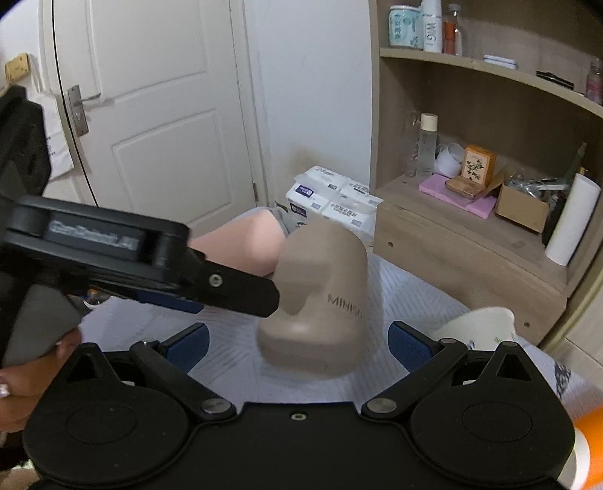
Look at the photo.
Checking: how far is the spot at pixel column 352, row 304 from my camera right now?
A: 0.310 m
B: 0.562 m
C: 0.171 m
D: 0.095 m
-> C
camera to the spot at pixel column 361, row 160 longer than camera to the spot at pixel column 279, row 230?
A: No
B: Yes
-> B
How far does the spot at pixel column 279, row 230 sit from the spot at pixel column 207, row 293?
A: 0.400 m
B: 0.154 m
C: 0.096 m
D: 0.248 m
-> B
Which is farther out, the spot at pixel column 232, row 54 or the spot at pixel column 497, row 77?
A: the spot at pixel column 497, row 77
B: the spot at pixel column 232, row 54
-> B
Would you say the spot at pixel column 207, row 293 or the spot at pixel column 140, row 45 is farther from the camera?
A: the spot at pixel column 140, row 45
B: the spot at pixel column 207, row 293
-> A
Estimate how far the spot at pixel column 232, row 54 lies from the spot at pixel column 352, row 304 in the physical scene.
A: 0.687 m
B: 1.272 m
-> B
